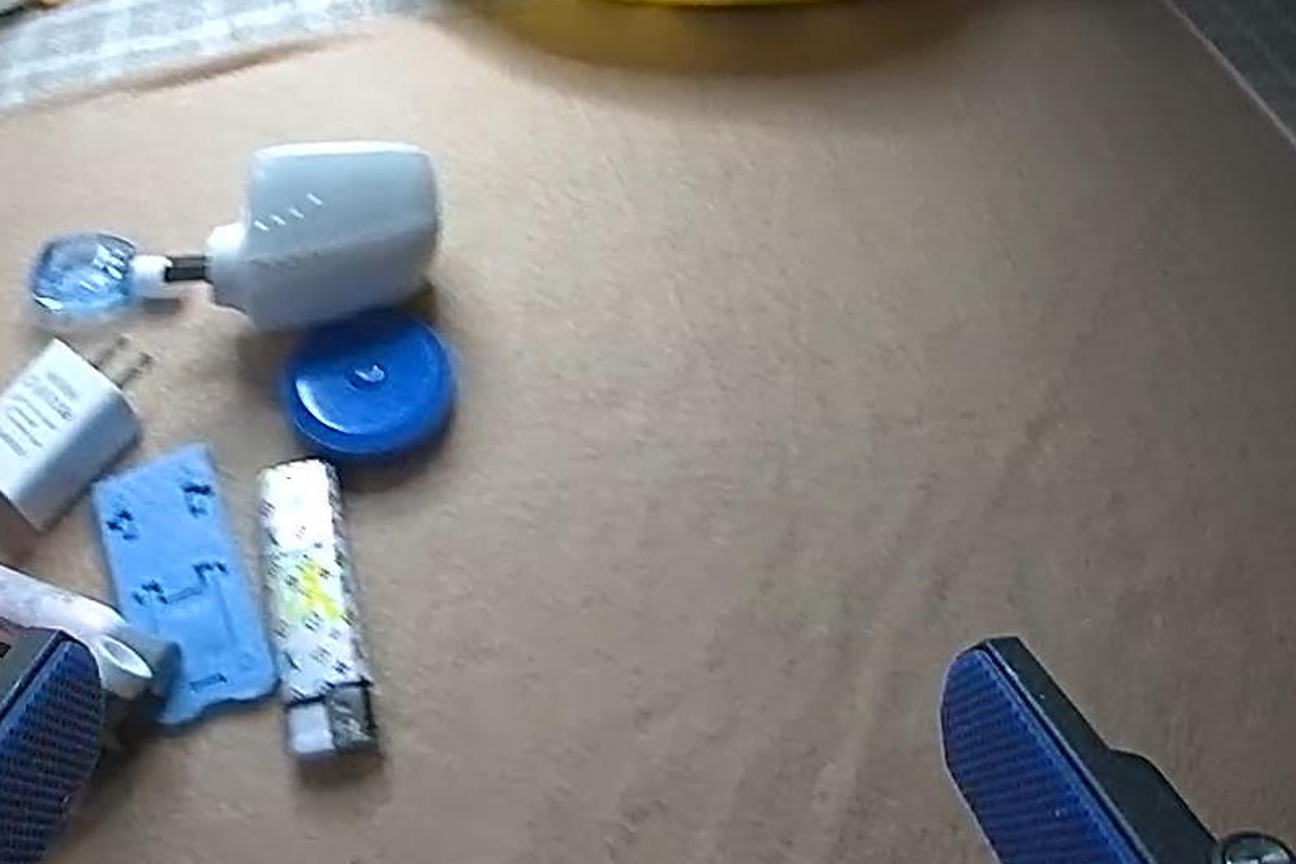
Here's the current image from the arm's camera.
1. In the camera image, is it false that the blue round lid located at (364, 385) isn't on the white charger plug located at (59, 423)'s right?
yes
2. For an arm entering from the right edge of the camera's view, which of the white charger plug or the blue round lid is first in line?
the blue round lid
